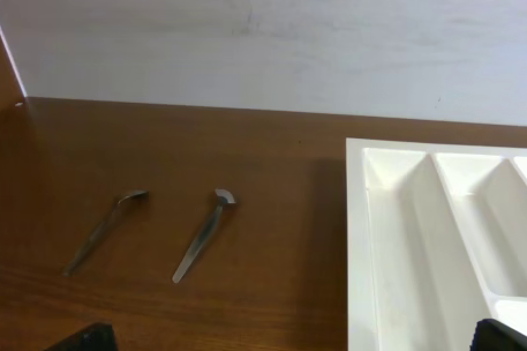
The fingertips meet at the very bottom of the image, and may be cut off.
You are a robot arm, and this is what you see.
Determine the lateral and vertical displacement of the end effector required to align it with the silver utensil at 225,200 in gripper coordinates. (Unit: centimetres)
left: 8.0cm and down: 10.1cm
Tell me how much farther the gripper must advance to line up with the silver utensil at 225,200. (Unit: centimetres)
roughly 30.3cm
